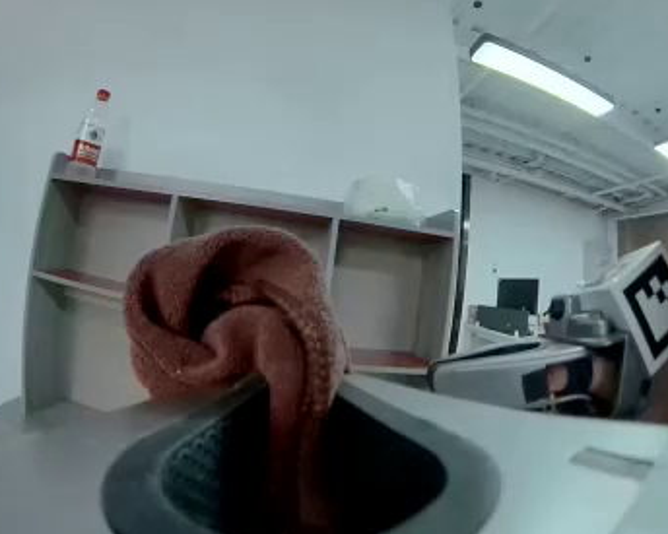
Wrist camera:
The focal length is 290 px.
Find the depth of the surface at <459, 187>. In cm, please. In this image, the depth of the surface at <459, 187> is roughly 73.8cm.
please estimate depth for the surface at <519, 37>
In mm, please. The surface at <519, 37> appears at a camera distance of 1653mm.
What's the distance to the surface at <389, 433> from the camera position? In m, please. The surface at <389, 433> is at a depth of 0.072m.
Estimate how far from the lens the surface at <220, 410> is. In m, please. The surface at <220, 410> is at a depth of 0.074m.
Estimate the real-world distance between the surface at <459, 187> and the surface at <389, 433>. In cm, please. The segment joining the surface at <459, 187> and the surface at <389, 433> has a length of 77.8cm.
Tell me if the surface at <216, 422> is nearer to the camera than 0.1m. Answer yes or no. yes
